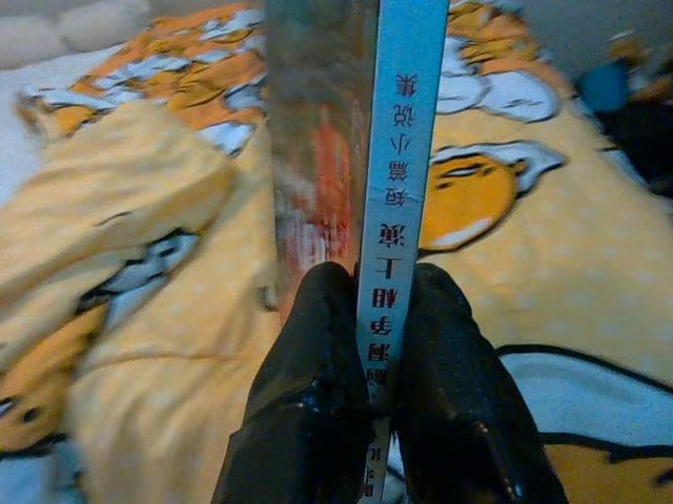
[request] Which is closer to the camera if you compare pixel (550, 335) and pixel (67, 135)?
[reply] Pixel (550, 335)
[request] Distance of pixel (345, 275) from the lens?
[reply] 3.3 inches
[request] Estimate the true distance between pixel (536, 185) and pixel (543, 336).
[reply] 5.4 inches
[request] Judging from the image, how far is pixel (381, 250) from pixel (550, 335)?
[reply] 8.3 inches
[request] Need to know if pixel (385, 234) is further from the camera than pixel (536, 185).
[reply] Nope
[request] Which is farther away in this picture, pixel (543, 336) or pixel (381, 250)?
[reply] Pixel (543, 336)
[request] If I drew a straight line from pixel (385, 234) to pixel (345, 275), how long would it be?
[reply] 0.7 inches
